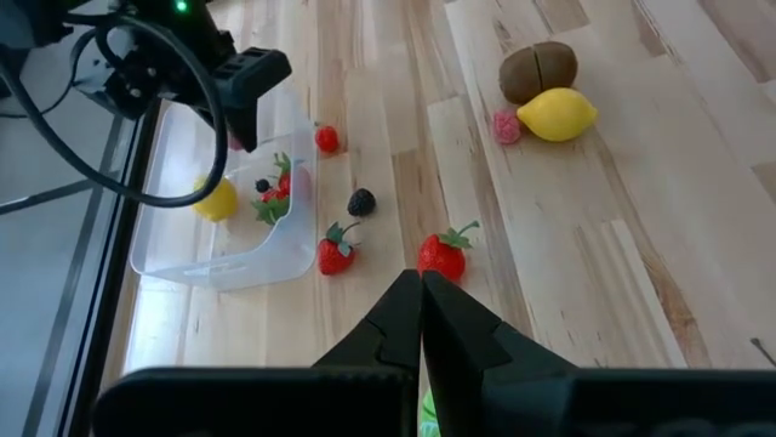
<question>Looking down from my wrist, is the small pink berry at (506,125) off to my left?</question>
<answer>No.</answer>
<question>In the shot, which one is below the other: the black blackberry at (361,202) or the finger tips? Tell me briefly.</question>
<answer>The finger tips appear below the black blackberry at (361,202) in the shot.</answer>
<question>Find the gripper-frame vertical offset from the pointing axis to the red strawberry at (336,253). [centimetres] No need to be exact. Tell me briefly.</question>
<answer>Shift 8 centimetres down.</answer>
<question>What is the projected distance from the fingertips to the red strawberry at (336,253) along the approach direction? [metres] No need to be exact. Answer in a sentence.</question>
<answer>In the pointing direction, the distance still to close between the jaws and the red strawberry at (336,253) is 0.21 metres.</answer>
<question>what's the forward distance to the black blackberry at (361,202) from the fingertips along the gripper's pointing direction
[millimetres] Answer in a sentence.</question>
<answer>For the fingertips to be even with the black blackberry at (361,202), the arm must advance 238 millimetres.</answer>
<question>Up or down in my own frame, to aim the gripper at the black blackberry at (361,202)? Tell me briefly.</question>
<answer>Move the gripper down.</answer>
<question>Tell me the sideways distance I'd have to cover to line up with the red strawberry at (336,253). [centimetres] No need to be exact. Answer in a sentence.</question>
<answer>The horizontal offset in the image from the tool tip to the red strawberry at (336,253) is 6 centimetres to the left.</answer>
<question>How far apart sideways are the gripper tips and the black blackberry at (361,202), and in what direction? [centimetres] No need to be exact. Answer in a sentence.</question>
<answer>The left/right displacement of the black blackberry at (361,202) relative to the tool tip is 4 centimetres to the left.</answer>
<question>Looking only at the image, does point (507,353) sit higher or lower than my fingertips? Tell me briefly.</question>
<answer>In the image, point (507,353) appears lower than the fingertips.</answer>
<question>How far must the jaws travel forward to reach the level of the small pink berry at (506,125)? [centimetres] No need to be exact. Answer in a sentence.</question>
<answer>Looking down the gripper's axis, the fingertips are behind the small pink berry at (506,125) by 25 centimetres.</answer>
